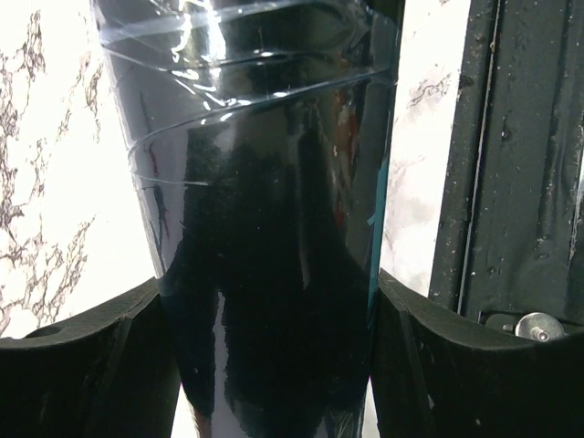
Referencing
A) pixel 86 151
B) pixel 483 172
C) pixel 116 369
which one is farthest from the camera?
pixel 86 151

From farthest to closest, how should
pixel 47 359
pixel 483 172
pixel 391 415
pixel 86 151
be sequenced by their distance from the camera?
1. pixel 86 151
2. pixel 483 172
3. pixel 391 415
4. pixel 47 359

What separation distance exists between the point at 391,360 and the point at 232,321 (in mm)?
51

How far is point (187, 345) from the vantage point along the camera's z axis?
0.096m

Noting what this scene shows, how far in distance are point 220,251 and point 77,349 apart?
1.31 inches

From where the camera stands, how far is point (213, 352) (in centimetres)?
9.1

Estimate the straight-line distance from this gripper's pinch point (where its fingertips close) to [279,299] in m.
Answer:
0.066

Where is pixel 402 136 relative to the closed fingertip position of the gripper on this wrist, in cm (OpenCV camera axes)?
(8.7, -8.4, 11.7)

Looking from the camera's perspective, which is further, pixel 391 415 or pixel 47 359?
pixel 391 415

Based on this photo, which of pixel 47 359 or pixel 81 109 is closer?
pixel 47 359

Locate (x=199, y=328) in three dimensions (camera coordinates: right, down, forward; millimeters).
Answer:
(-24, 27, 90)

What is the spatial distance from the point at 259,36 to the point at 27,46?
386 millimetres

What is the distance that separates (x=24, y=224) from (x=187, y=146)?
34.5 centimetres

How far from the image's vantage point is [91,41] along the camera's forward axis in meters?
0.319

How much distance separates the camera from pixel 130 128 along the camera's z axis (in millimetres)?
75

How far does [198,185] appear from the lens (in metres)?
0.074

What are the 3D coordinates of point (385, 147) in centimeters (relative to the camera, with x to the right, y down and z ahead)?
(2.1, -1.7, 8.2)

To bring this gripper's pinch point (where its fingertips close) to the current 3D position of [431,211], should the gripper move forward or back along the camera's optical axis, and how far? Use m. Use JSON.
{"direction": "forward", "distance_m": 0.112}

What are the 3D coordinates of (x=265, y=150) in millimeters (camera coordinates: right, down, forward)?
(-6, -14, 70)

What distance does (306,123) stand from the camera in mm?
70

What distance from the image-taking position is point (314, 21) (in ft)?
0.208

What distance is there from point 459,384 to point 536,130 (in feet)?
0.824

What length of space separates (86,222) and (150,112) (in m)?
0.292

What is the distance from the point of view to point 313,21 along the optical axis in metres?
0.063

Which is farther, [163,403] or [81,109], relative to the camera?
[81,109]

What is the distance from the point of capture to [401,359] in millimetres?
98

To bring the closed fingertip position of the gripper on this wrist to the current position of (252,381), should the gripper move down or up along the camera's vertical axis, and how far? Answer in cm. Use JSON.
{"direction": "down", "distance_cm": 2.2}
